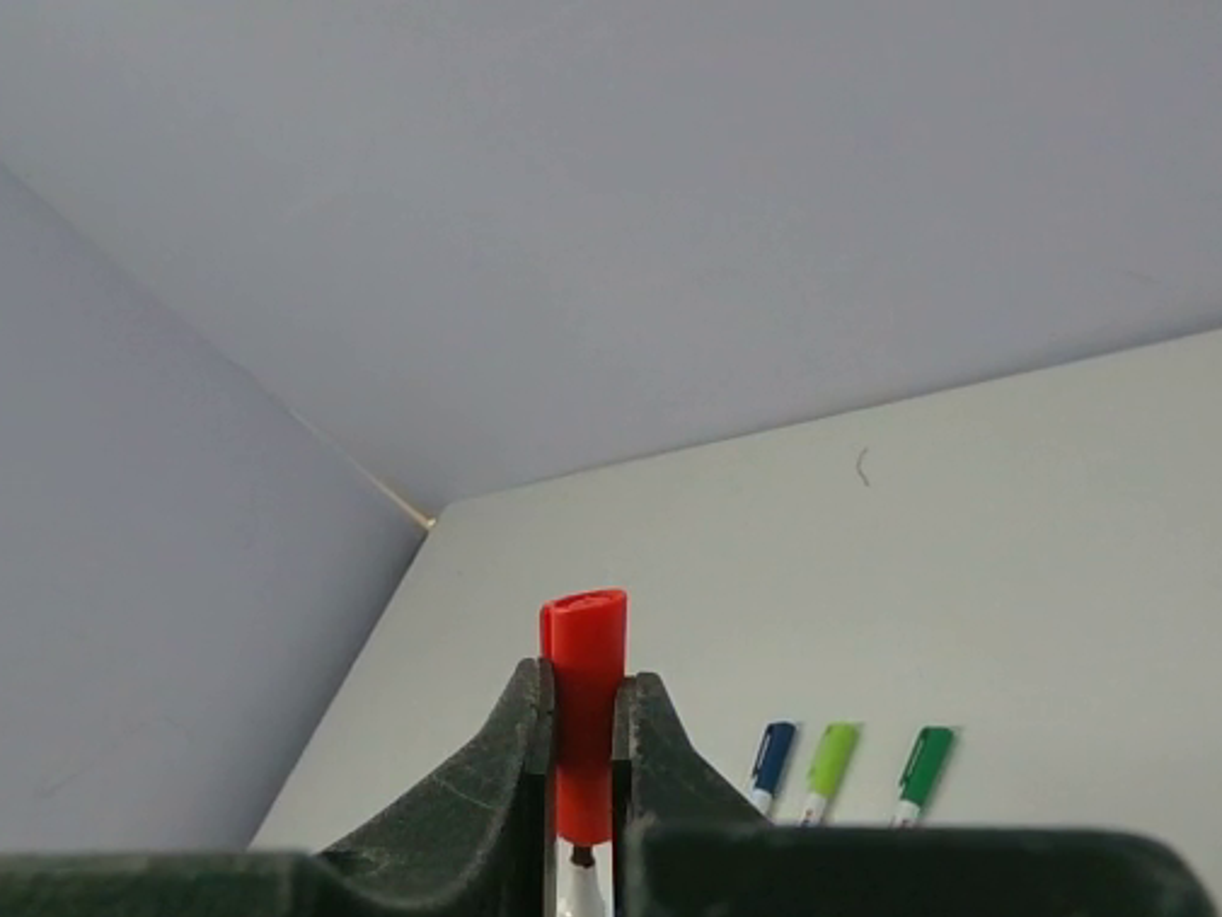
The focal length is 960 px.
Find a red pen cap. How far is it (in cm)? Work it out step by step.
Position in the image: (586, 623)
Edges: (583, 593), (583, 843)
Span in the image = 843 - 593 = 250 px
Actual span ≈ 4.0 cm
Distance from the camera = focal length * actual span / span in the image = 960 * 4.0 / 250 = 15.4 cm
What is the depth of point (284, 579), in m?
0.88
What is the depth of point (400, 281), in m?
0.70
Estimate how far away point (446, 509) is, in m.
0.95
